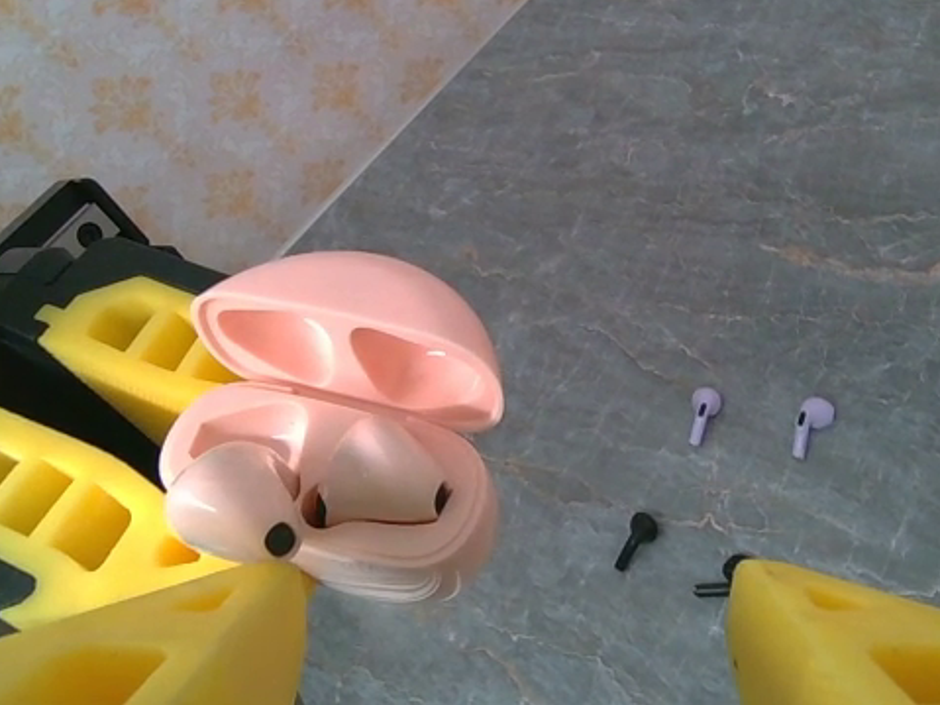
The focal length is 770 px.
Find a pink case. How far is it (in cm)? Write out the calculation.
Position in the image: (367, 362)
Edges: (311, 574), (379, 255)
Span in pixels = √((379 − 311)² + (574 − 255)²) = 326 px
True span ≈ 4.5 cm
Depth = focal length × true span ÷ span in pixels = 770 × 4.5 ÷ 326 = 10.6 cm
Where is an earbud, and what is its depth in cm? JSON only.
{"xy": [815, 415], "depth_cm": 38.8}
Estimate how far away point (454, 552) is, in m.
0.11
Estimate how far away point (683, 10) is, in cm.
60.2
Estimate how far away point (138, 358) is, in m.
0.14
